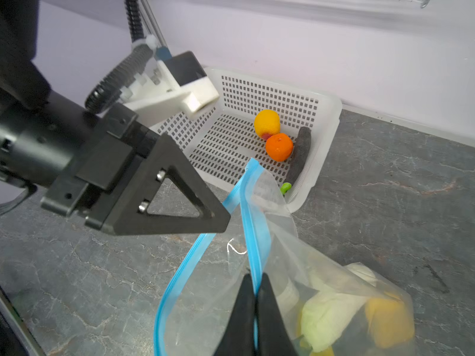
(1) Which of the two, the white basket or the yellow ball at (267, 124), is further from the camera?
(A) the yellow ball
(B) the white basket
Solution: B
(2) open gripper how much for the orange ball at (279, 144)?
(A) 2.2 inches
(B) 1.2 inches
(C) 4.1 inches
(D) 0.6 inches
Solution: A
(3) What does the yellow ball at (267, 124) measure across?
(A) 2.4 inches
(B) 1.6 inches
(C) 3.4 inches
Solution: A
